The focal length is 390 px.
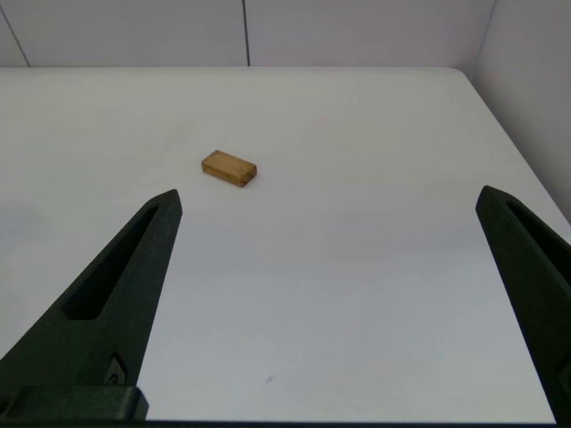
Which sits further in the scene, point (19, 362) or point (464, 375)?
point (464, 375)

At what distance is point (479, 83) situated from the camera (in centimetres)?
65.4

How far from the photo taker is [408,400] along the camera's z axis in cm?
26.0

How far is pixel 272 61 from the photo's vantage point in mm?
677

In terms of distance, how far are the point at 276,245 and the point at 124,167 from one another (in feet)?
0.75

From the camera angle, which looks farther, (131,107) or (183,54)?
(183,54)

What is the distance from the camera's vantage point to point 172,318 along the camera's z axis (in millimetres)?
313

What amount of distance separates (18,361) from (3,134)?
59.7 cm

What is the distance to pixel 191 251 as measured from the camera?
36.6 cm

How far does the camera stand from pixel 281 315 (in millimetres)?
312

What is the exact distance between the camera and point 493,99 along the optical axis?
607 mm

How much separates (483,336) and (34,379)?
31.0 cm

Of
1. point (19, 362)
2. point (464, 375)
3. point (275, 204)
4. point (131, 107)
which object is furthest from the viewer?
point (131, 107)

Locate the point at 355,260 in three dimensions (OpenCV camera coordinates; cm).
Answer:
(6.4, 4.3, 35.2)

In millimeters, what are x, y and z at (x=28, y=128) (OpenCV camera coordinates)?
(-362, -120, 545)

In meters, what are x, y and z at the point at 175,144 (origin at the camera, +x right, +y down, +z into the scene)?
(-0.143, -0.090, 0.503)

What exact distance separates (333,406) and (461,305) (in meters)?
0.14

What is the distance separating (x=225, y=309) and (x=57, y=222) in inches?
8.47

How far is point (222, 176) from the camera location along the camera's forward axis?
442 millimetres

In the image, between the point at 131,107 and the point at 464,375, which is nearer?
the point at 464,375

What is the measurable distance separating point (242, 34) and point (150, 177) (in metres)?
0.34

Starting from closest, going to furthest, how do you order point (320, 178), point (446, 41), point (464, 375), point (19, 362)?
point (19, 362)
point (464, 375)
point (320, 178)
point (446, 41)

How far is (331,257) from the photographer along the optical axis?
35.6cm
